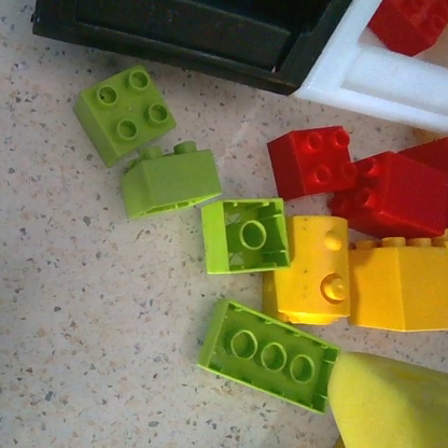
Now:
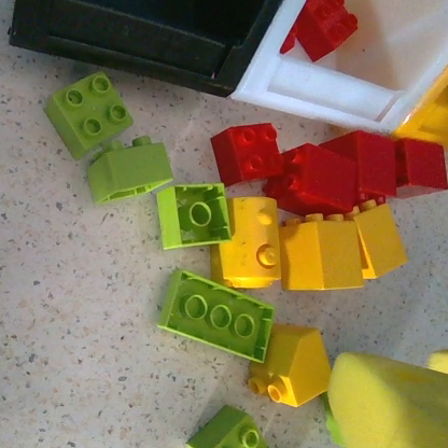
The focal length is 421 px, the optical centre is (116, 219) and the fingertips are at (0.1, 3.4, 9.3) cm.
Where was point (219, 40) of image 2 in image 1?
[283, 26]
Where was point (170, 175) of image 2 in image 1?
[218, 187]
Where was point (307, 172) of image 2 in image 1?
[386, 186]
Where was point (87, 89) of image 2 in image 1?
[123, 86]
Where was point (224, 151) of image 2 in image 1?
[284, 159]
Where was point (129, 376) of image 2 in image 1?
[162, 421]
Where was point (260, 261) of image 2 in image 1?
[324, 294]
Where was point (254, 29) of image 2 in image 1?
[328, 13]
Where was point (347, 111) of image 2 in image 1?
[439, 112]
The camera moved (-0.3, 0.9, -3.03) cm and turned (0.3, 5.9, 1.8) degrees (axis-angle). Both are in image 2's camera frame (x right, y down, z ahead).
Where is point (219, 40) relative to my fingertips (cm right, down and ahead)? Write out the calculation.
Match in image 1: (283, 26)
Lens distortion: small
Corrected for the turn = (283, 26) rotated by (-0.3, -5.9, -1.8) degrees = (229, 31)
Parallax in x = 229 − 219 = 10 px
Pixels from centre = 229 − 116 = 113 px
Depth = (focal length × move right − pixels from centre × move ahead) ÷ parallax = (421 × (-0.3) − 113 × (-3.03)) ÷ 10 = (-126.3 − (-342.39)) ÷ 10 = 216.09 ÷ 10 = 21.6 cm
Right of the camera = (x − centre x) × depth ÷ focal length = (219 − 116) × 21.6 ÷ 421 = 5.3 cm
Down from the camera = (y − centre y) × depth ÷ focal length = (40 − 219) × 21.6 ÷ 421 = -9.2 cm
Offset = (right, down, depth) − fingertips = (5.3, -9.2, 21.6) − (0.1, 3.4, 9.3) = (5.2, -12.6, 12.3) cm
Between the fingers? no
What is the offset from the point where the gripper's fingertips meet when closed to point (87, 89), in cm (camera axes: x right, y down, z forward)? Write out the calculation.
Match in image 1: (123, 86)
Lens distortion: small
Corrected for the turn = (123, 86) rotated by (-0.3, -5.9, -1.8) degrees = (75, 88)
Parallax in x = 75 − 87 = -12 px
Pixels from centre = 75 − 116 = -41 px
Depth = (focal length × move right − pixels from centre × move ahead) ÷ parallax = (421 × (-0.3) − (-41) × (-3.03)) ÷ (-12) = (-126.3 − 124.23) ÷ (-12) = -250.53 ÷ (-12) = 20.9 cm
Right of the camera = (x − centre x) × depth ÷ focal length = (87 − 116) × 20.9 ÷ 421 = -1.4 cm
Down from the camera = (y − centre y) × depth ÷ focal length = (89 − 219) × 20.9 ÷ 421 = -6.5 cm
Offset = (right, down, depth) − fingertips = (-1.4, -6.5, 20.9) − (0.1, 3.4, 9.3) = (-1.5, -9.9, 11.6) cm
Between the fingers? no
